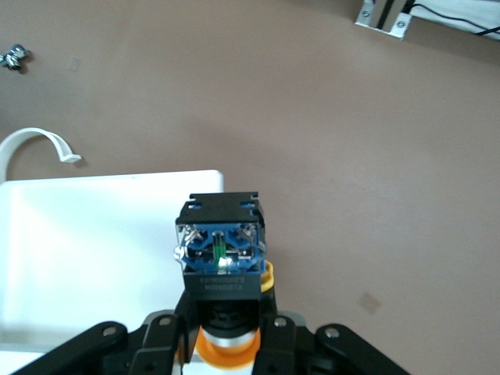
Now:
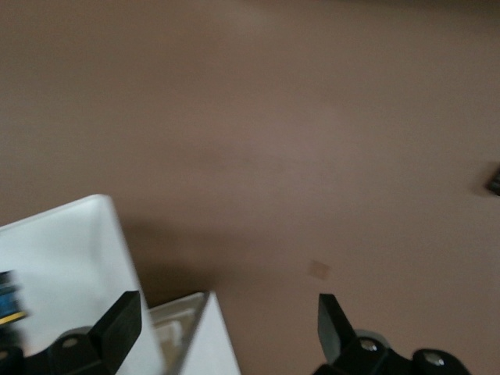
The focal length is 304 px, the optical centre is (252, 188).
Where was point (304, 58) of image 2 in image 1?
[415, 103]
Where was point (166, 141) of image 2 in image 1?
[267, 144]
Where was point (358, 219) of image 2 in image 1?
[424, 268]
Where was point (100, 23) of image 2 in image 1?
[244, 34]
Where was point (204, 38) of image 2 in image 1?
[326, 65]
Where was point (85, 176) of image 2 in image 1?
[193, 154]
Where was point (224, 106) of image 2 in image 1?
[327, 128]
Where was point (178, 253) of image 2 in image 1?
hidden
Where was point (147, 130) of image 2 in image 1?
[254, 130]
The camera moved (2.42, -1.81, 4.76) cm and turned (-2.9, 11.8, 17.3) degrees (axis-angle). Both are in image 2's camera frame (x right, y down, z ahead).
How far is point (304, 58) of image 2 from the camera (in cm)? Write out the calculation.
Same point in image 1: (415, 103)
Lens distortion: small
With the camera's turn undone = (415, 103) rotated by (2.9, -11.8, -17.3) degrees = (313, 60)
Disparity in x = 313 - 304 = 9 px, too small to triangulate
Estimated depth ~ 46.4 cm
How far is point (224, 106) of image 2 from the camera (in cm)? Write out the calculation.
Same point in image 1: (327, 128)
Lens distortion: small
With the camera's turn undone = (327, 128) rotated by (2.9, -11.8, -17.3) degrees = (241, 103)
Disparity in x = 241 - 224 = 17 px
Pixels from centre = 241 - 252 = -11 px
Depth = (focal length * move right - pixels from centre * move ahead) / disparity = (304 * 2.42 - (-11) * 4.76) / 17 = (735.68 - (-52.36)) / 17 = 788.04 / 17 = 46.4 cm
